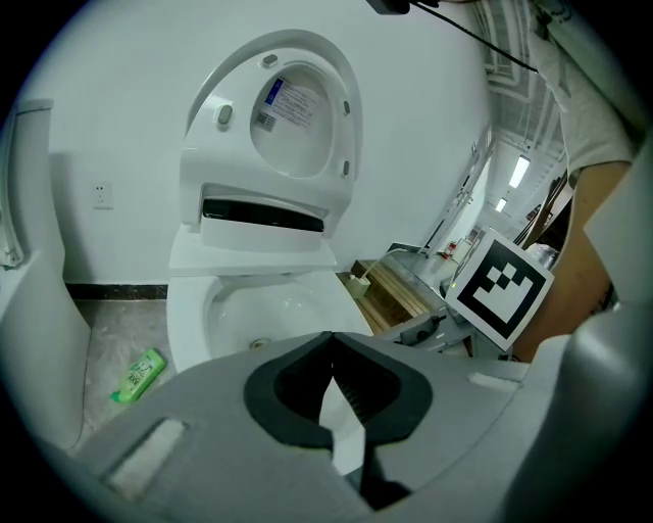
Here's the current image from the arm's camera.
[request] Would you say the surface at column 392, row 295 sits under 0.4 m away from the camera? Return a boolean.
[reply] False
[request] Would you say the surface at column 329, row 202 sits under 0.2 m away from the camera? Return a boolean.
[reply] False
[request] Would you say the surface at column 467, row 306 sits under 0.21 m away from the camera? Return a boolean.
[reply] True
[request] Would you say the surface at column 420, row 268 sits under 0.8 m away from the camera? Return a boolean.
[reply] False
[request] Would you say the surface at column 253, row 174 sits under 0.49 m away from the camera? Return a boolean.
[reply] True
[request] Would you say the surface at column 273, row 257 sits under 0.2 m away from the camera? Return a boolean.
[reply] False
